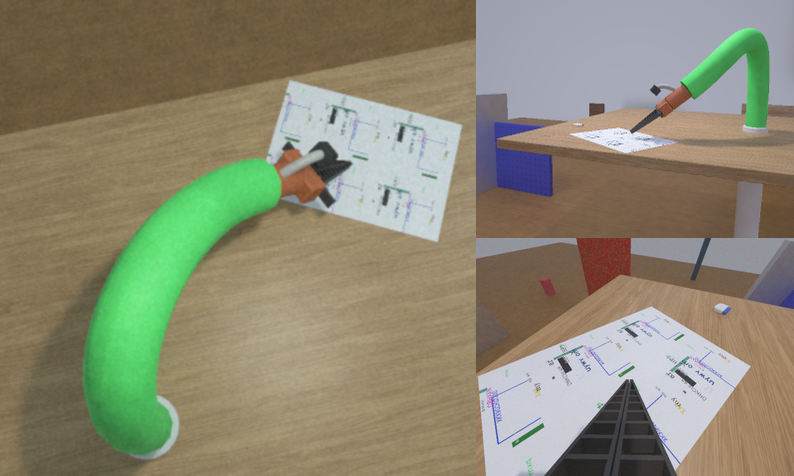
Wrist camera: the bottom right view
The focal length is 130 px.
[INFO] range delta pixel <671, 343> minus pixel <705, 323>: -43 millimeters.
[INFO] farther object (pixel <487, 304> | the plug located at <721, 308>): Pixel <487, 304>.
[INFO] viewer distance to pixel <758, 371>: 181 millimeters.
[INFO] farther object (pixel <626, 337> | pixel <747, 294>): Pixel <747, 294>.
